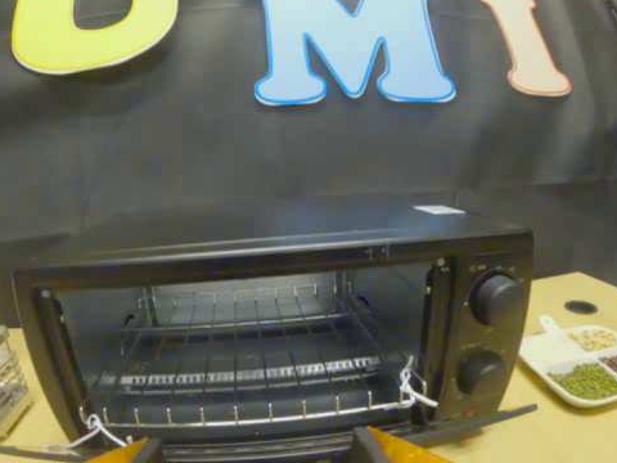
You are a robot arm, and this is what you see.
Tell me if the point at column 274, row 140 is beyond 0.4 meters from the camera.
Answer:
yes
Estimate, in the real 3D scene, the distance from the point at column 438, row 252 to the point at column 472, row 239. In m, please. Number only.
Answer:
0.026
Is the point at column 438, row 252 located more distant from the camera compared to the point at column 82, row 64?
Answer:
no
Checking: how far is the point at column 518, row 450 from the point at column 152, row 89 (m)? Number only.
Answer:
0.689
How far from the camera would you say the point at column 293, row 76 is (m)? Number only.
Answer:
0.612
